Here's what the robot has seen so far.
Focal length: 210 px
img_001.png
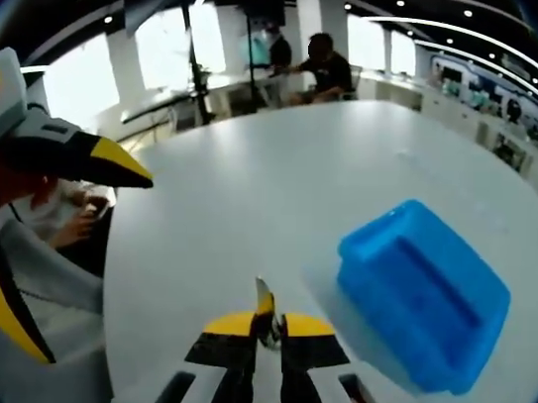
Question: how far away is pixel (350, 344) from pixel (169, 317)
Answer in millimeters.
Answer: 168 millimetres

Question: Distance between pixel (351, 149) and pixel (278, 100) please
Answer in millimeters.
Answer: 1829 millimetres

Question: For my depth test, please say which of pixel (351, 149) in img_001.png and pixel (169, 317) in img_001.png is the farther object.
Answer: pixel (351, 149) in img_001.png

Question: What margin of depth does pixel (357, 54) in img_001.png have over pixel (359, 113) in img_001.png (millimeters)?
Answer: 2790 millimetres

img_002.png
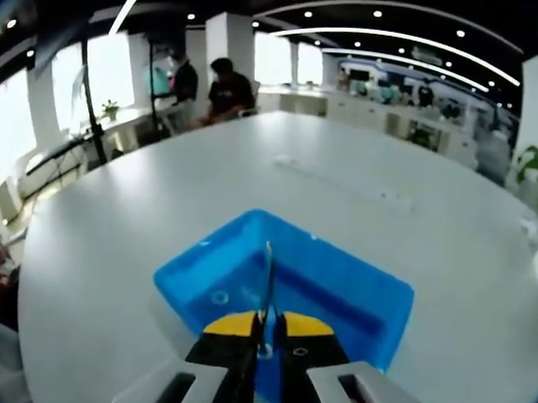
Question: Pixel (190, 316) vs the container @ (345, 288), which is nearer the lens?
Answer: pixel (190, 316)

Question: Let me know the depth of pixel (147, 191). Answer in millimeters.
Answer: 351 millimetres

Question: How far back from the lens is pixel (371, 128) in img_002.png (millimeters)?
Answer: 2040 millimetres

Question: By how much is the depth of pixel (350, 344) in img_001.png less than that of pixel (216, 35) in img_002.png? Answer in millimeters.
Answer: 2429 millimetres

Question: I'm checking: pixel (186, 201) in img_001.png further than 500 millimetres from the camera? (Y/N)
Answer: N

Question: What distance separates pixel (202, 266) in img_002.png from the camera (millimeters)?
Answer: 173 millimetres

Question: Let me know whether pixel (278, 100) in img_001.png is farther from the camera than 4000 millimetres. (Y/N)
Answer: N

